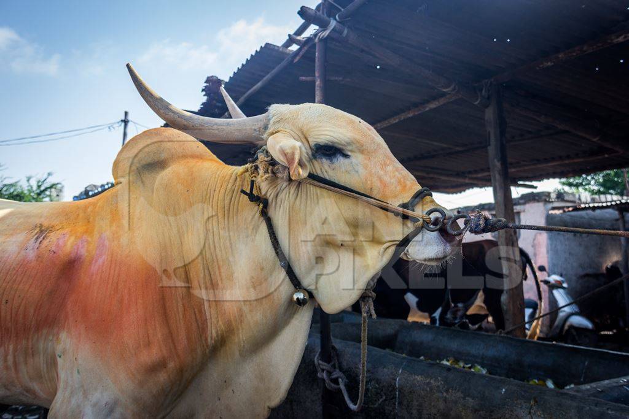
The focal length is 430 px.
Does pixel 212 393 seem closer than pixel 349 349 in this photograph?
Yes

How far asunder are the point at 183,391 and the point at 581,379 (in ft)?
10.1

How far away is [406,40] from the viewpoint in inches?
156

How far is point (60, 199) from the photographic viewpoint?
15.9 metres

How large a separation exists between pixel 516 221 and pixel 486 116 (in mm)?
6598

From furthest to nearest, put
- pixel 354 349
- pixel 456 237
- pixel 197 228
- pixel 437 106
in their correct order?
pixel 437 106 > pixel 354 349 > pixel 197 228 > pixel 456 237

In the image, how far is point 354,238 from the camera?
1.66m

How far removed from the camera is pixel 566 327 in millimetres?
7289

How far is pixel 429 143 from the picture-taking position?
6762 millimetres

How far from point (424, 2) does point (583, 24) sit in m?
1.31

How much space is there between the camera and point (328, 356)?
8.66ft

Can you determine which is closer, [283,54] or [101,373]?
[101,373]

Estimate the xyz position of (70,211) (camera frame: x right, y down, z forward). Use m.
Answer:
(-1.12, 0.01, 1.97)

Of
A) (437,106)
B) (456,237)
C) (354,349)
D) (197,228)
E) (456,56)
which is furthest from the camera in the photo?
(437,106)

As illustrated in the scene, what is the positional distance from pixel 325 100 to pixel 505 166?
2.19 m

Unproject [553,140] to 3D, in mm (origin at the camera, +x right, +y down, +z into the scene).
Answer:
(3536, -1026, 6316)

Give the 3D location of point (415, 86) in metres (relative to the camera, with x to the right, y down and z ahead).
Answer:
(1.12, -1.36, 4.73)

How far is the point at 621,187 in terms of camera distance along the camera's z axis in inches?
684

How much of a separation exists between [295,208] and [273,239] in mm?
154

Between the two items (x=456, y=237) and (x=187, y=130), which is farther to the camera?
(x=187, y=130)

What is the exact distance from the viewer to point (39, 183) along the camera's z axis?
14617 millimetres

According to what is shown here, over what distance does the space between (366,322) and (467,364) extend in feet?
8.29

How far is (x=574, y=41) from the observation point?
145 inches
